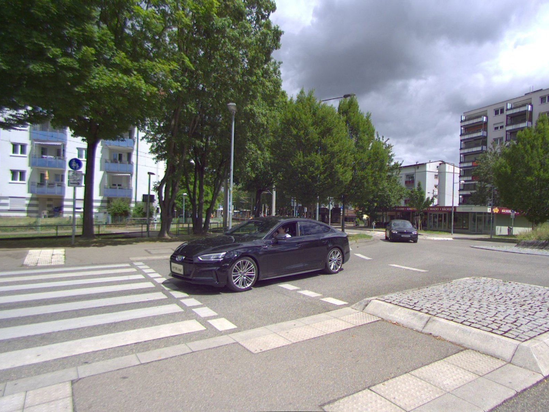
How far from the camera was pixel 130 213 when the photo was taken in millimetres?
37651

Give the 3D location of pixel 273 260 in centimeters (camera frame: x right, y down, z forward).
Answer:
(0, 108, 703)

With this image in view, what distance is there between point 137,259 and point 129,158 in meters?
33.3

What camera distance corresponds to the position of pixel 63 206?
3824 centimetres

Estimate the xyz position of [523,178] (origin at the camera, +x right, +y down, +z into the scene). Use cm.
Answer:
(2180, -234, 2813)

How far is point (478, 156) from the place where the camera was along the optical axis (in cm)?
5705

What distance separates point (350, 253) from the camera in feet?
29.2

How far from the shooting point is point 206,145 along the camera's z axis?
19901mm

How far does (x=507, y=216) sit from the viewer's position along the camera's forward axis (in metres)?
42.2

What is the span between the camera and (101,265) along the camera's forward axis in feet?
29.3

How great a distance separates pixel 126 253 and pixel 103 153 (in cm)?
3282

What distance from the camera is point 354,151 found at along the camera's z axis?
20408 mm

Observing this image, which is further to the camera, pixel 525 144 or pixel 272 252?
pixel 525 144

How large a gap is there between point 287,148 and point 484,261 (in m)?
11.2

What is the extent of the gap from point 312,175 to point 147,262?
837cm

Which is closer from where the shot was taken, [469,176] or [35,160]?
[35,160]

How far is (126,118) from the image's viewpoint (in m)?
14.8

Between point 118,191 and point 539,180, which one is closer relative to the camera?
point 539,180

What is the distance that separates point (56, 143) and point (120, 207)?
1080 centimetres

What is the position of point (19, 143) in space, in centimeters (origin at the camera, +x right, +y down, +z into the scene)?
(-2672, -631, 3752)

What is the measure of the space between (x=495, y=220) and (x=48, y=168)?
53210mm

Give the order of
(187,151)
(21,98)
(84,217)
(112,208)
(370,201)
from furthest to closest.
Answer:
(370,201)
(112,208)
(187,151)
(84,217)
(21,98)

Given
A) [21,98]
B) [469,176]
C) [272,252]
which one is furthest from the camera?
[469,176]
